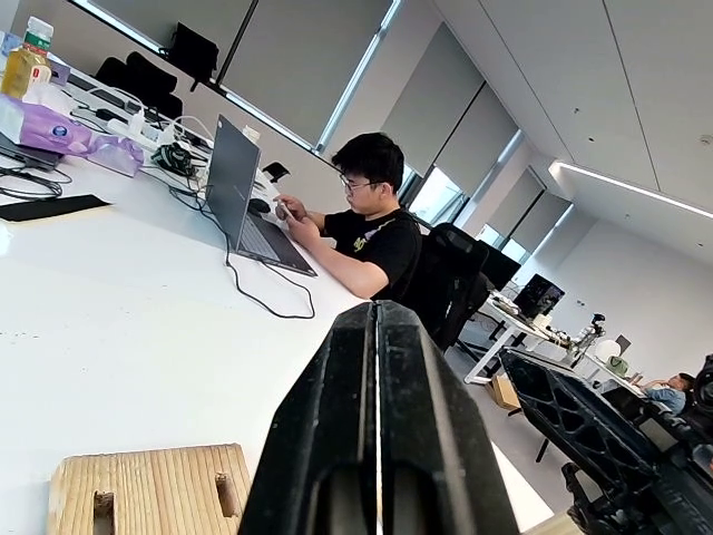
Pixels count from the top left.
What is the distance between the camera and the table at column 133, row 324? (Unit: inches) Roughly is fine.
Estimated at 15 inches.
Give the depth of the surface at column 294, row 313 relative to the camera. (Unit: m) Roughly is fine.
I'd estimate 0.60 metres.
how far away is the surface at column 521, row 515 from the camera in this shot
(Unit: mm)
Maybe 492 millimetres.
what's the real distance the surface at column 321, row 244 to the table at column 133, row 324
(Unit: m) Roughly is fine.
I get 0.59 metres.
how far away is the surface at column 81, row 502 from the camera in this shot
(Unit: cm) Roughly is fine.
About 21 centimetres.
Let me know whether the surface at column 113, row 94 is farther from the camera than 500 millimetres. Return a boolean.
true
